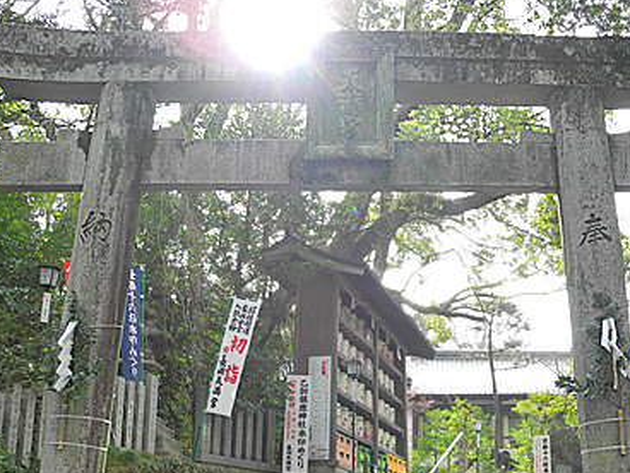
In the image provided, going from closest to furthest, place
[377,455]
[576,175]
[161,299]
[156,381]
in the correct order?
[576,175] → [156,381] → [161,299] → [377,455]

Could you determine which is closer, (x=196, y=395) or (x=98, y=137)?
(x=98, y=137)

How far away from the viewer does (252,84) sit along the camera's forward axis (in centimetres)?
663

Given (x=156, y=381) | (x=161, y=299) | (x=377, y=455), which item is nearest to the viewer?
(x=156, y=381)

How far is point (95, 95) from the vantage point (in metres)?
7.02

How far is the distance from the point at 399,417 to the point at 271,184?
1381 centimetres

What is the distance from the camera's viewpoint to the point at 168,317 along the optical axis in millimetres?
12534

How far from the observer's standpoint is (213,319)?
13099 mm

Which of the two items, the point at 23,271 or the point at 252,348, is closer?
the point at 23,271

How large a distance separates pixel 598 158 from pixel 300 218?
27.5 feet

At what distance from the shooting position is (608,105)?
6.54m

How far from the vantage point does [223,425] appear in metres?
11.9

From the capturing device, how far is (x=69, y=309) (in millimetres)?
6240

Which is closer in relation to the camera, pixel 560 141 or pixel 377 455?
pixel 560 141

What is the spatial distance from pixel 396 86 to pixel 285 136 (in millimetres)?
7410

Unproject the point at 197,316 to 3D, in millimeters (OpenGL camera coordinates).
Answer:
(-1711, -1179, -12413)

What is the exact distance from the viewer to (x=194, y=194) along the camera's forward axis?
13.2m

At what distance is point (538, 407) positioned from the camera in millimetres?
19988

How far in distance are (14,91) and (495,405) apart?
18.7 meters

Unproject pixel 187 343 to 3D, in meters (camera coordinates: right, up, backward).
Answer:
(-1.84, -1.56, -12.25)

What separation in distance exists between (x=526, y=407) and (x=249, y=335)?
10984 mm

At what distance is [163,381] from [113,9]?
5202 mm

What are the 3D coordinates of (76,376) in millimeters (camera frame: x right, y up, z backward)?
(-1645, -973, -5908)
